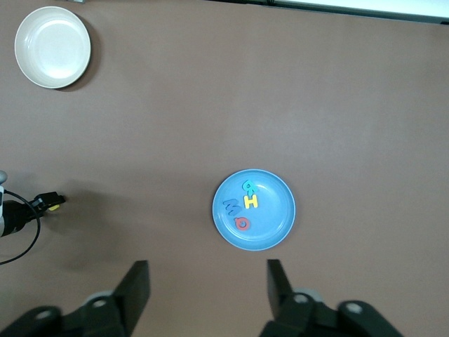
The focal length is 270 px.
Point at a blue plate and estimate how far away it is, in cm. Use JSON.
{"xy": [253, 205], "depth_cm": 66.5}
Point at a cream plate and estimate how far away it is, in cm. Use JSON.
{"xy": [52, 45], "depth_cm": 68.6}
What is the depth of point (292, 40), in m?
0.638
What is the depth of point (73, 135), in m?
0.703
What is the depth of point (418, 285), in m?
0.646
